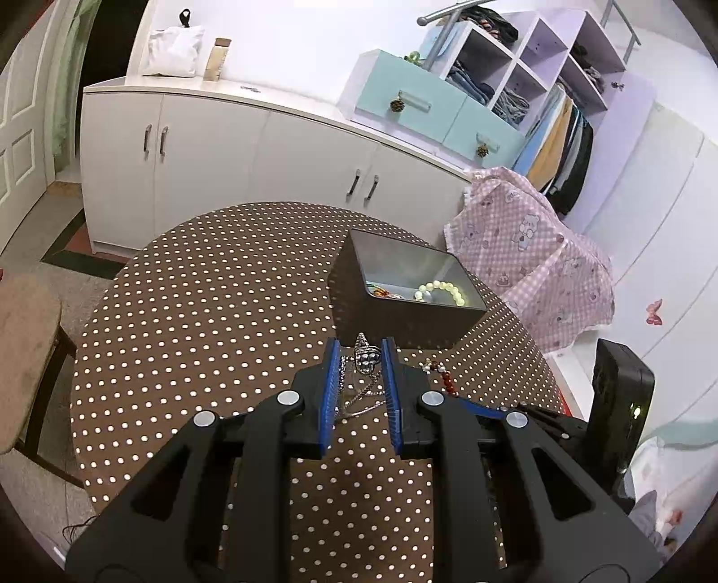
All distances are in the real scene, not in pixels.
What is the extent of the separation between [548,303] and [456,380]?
2.612ft

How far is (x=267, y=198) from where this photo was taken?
34.85 inches

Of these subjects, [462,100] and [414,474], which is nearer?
[414,474]

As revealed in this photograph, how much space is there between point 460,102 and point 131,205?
129.1 cm

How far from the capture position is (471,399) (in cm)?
25.1

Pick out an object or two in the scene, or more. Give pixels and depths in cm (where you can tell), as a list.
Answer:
- silver necklace (367, 359)
- table (202, 313): 20.4 cm

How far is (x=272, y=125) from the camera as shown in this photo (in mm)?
726

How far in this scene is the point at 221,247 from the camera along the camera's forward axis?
269mm

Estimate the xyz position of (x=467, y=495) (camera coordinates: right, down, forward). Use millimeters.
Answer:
(23, 46, 42)

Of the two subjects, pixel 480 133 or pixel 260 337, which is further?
pixel 480 133

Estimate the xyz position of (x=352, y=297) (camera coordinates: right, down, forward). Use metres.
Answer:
(-0.007, 0.016, 0.229)

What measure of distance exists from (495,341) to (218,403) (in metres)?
0.334

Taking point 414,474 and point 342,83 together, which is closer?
point 414,474

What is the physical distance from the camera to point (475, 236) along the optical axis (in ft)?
3.325

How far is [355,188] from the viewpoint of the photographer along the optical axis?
924 mm

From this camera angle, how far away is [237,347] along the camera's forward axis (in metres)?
0.198

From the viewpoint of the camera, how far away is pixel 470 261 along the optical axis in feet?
3.299

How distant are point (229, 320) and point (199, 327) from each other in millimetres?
27
